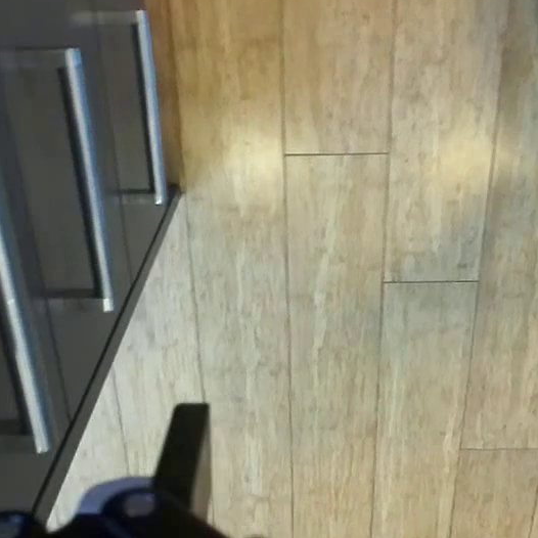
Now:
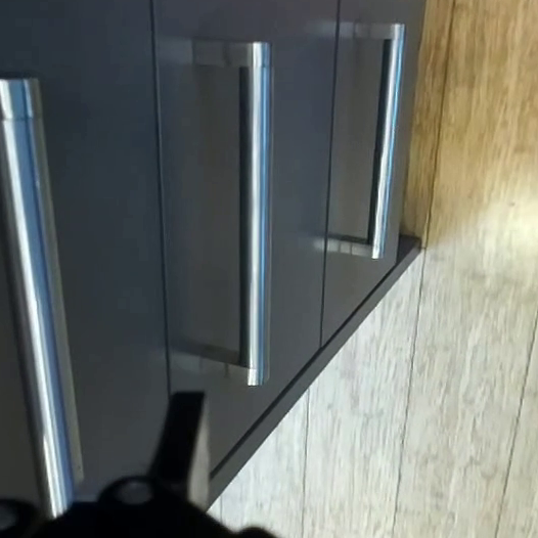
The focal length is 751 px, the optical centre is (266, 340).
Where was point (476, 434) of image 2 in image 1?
[258, 341]
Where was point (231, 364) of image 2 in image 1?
[87, 301]
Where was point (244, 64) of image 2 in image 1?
[61, 68]
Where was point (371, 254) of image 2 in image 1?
[155, 200]
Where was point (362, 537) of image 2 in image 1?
hidden
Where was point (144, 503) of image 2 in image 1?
on the gripper
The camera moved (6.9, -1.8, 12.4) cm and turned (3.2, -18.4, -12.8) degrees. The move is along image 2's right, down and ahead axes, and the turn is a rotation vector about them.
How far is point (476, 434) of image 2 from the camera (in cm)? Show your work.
Same point in image 1: (258, 341)
Lens distortion: small
Without the rotation = (258, 341) rotated by (-3.2, 18.4, 12.8) degrees = (500, 410)
Shift in x = 500 - 476 = 24 px
Pixels from centre = 500 - 266 = 234 px
Depth = (focal length * move right - pixels from centre * move ahead) / shift = (751 * 6.9 - 234 * 12.4) / 24 = (5181.9 - 2901.6) / 24 = 2280.3 / 24 = 95.0 cm
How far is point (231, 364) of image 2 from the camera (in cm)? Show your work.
Same point in image 1: (87, 301)
Lens distortion: small
Without the rotation = (87, 301) rotated by (-3.2, 18.4, 12.8) degrees = (338, 332)
Shift in x = 338 - 231 = 107 px
Pixels from centre = 338 - 266 = 72 px
Depth = (focal length * move right - pixels from centre * move ahead) / shift = (751 * 6.9 - 72 * 12.4) / 107 = (5181.9 - 892.8) / 107 = 4289.1 / 107 = 40.1 cm
